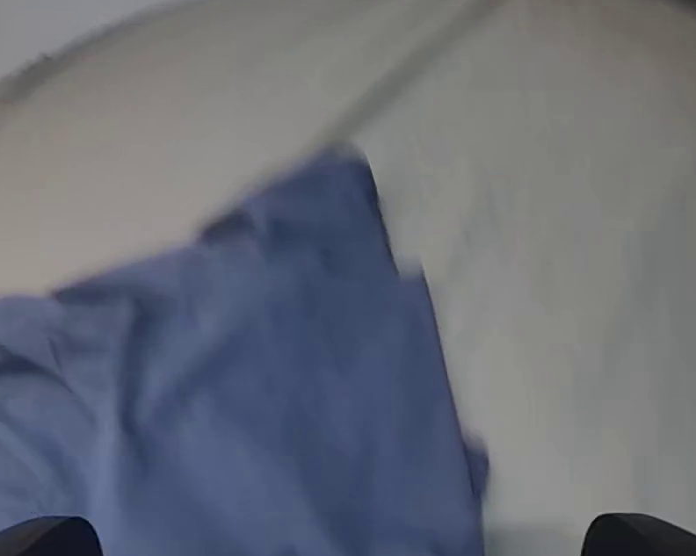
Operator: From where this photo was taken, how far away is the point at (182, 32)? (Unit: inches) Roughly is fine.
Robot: 31 inches
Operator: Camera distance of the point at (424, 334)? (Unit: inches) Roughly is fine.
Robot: 10 inches
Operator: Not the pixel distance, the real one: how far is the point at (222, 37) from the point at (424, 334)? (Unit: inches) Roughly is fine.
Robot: 25 inches
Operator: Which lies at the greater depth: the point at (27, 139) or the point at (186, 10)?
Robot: the point at (186, 10)
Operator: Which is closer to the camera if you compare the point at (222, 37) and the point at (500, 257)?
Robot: the point at (500, 257)
